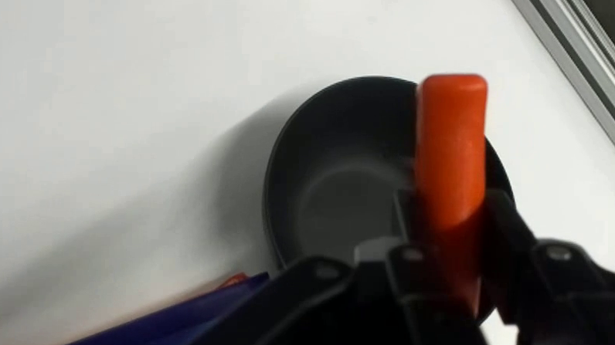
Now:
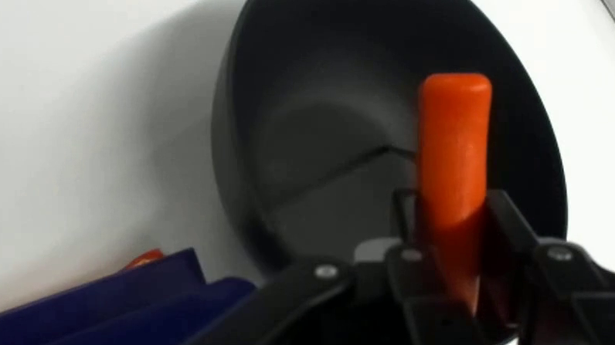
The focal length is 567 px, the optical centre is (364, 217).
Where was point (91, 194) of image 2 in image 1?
[192, 243]
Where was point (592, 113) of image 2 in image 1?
[552, 167]
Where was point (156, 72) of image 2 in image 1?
[229, 159]
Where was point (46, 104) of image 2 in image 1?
[164, 186]
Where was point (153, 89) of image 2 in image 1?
[228, 172]
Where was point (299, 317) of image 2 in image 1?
on the gripper
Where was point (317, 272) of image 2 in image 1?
on the gripper
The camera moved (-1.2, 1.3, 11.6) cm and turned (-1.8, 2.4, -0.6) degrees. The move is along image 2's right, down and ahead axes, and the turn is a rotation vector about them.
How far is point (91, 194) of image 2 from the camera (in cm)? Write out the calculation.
In image 1: (192, 243)
Lens distortion: small
With the camera's turn undone = (192, 243) rotated by (1.8, -2.4, 0.6) degrees = (166, 223)
Parallax in x = 166 − 91 = 75 px
Pixels from centre = 166 − 364 = -198 px
Depth = (focal length × move right − pixels from centre × move ahead) / parallax = (567 × (-1.2) − (-198) × 11.6) / 75 = (-680.4 − (-2296.8)) / 75 = 1616.4 / 75 = 21.6 cm
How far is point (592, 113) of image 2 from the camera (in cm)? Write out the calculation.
In image 1: (552, 167)
Lens distortion: small
With the camera's turn undone = (552, 167) rotated by (1.8, -2.4, 0.6) degrees = (527, 152)
Parallax in x = 527 − 592 = -65 px
Pixels from centre = 527 − 364 = 163 px
Depth = (focal length × move right − pixels from centre × move ahead) / parallax = (567 × (-1.2) − 163 × 11.6) / (-65) = (-680.4 − 1890.8) / (-65) = -2571.2 / (-65) = 39.6 cm
